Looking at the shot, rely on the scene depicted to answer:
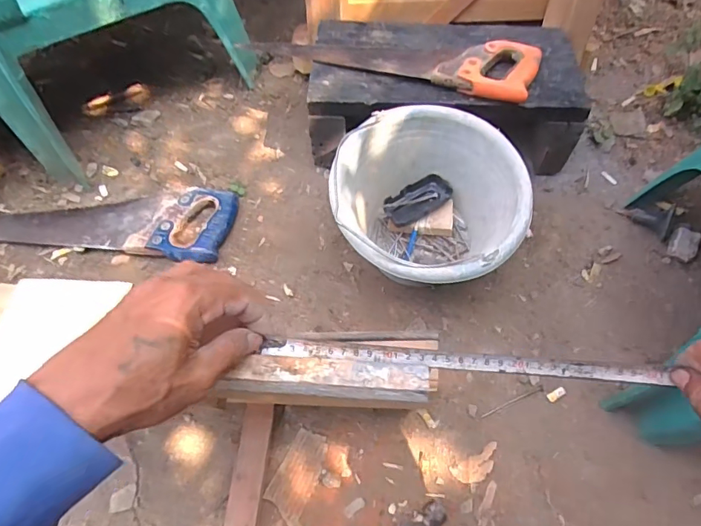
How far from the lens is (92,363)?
0.271 m

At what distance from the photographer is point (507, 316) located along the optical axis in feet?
2.243

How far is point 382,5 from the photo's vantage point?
0.891 meters

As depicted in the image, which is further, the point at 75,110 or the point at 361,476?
the point at 75,110

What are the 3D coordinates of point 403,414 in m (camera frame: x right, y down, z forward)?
(0.073, 0.204, 0.637)

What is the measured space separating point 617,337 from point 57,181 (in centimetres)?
90.3

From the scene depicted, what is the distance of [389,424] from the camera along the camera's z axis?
633 millimetres

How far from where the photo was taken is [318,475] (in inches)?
23.85

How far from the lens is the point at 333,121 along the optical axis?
72.6 centimetres

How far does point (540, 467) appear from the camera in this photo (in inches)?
23.44

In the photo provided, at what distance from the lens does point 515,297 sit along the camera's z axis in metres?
0.694

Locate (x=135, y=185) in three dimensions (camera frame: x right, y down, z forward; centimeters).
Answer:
(-35.1, -12.7, 80.6)

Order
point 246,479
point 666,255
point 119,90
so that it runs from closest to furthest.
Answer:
1. point 246,479
2. point 666,255
3. point 119,90

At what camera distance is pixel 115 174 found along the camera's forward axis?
0.820 meters

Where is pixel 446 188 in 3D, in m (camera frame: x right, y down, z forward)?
(0.148, -0.114, 0.721)

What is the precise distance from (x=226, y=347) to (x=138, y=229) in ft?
1.624

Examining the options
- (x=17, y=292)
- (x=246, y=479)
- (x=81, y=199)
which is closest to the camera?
(x=17, y=292)

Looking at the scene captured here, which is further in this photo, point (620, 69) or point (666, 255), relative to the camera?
point (620, 69)

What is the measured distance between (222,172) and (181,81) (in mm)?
228

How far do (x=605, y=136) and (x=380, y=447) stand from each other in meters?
0.637

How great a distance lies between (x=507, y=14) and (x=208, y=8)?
532 mm

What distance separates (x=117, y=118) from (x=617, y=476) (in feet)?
3.116

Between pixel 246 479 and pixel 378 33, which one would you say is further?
pixel 378 33
